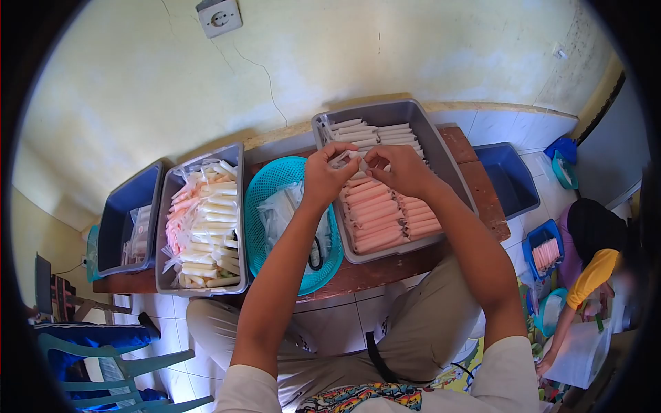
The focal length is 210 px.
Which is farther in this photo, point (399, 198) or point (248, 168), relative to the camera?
point (248, 168)

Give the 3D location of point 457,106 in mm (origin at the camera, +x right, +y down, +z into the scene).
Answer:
(449, -392, 596)

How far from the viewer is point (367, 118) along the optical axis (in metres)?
0.536

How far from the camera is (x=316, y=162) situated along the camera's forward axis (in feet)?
1.174

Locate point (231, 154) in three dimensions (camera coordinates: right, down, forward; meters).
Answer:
(-0.277, -0.163, 0.507)

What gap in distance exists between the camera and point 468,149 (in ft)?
1.867

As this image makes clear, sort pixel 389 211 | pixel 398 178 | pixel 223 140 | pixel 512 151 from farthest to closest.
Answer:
pixel 512 151 > pixel 223 140 > pixel 389 211 > pixel 398 178

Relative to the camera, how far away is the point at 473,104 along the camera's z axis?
1.917 ft

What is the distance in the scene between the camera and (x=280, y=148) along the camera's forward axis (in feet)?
2.017

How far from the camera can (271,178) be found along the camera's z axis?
51.8cm

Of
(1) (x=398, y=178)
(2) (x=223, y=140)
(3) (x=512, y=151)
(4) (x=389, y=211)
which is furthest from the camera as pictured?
(3) (x=512, y=151)

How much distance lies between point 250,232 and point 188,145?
15.60 inches

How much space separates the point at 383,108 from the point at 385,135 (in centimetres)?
8.0

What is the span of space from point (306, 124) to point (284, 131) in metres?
0.071

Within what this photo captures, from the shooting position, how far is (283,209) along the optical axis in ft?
1.710

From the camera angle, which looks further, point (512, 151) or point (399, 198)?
point (512, 151)

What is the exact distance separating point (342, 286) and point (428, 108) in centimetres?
61.5

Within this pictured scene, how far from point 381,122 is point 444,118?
0.275 m

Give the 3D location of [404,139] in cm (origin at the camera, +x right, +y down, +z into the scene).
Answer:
(20.1, -21.3, 55.3)

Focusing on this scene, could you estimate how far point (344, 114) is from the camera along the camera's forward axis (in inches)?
20.12

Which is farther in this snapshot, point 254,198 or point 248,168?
point 248,168

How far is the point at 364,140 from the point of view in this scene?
0.507 m

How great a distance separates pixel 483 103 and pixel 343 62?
585 mm
